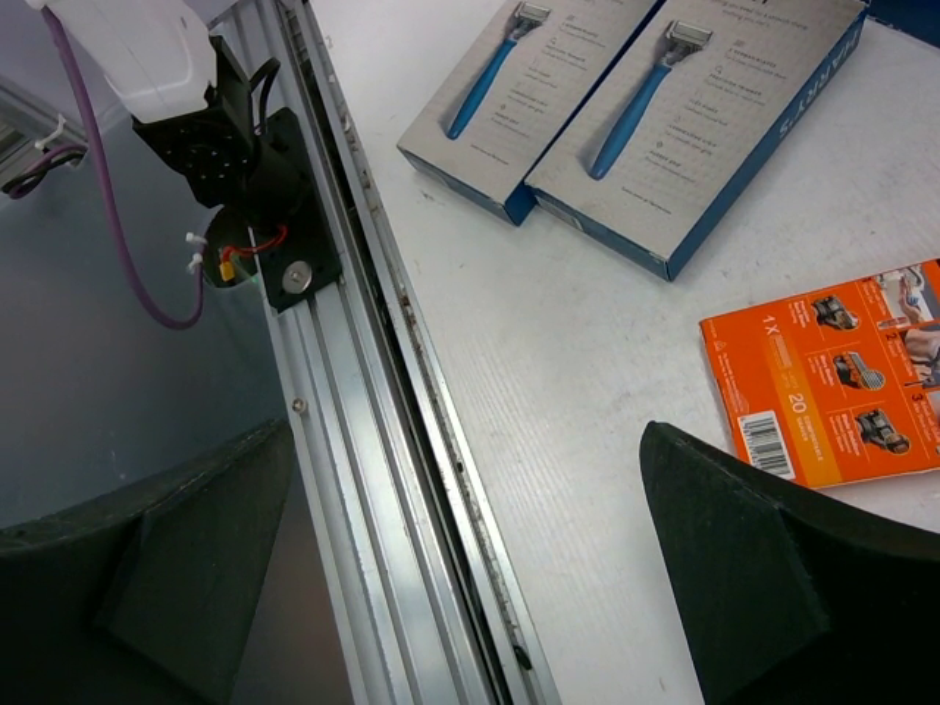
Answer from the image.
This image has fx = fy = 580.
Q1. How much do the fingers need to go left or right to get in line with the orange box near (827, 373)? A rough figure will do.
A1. 7 in to the right

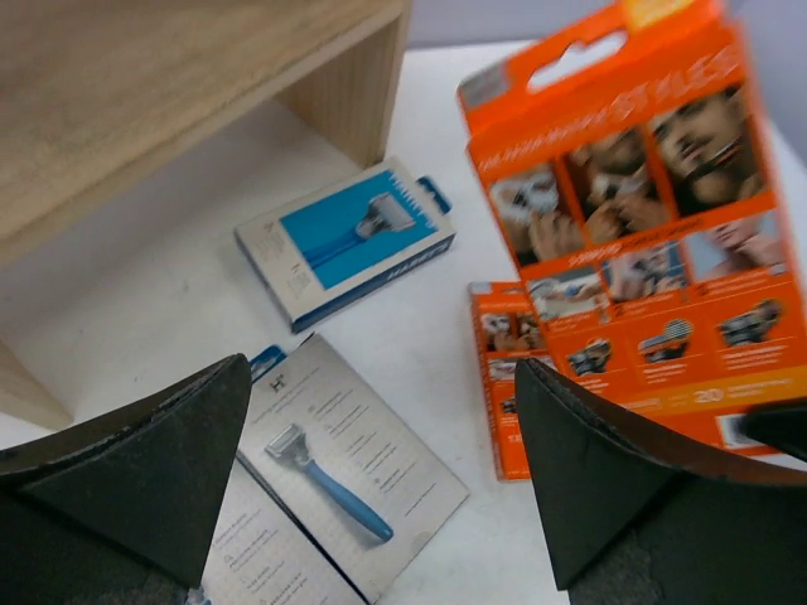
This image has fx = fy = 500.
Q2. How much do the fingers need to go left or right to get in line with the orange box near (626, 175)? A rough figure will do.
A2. 3 in to the right

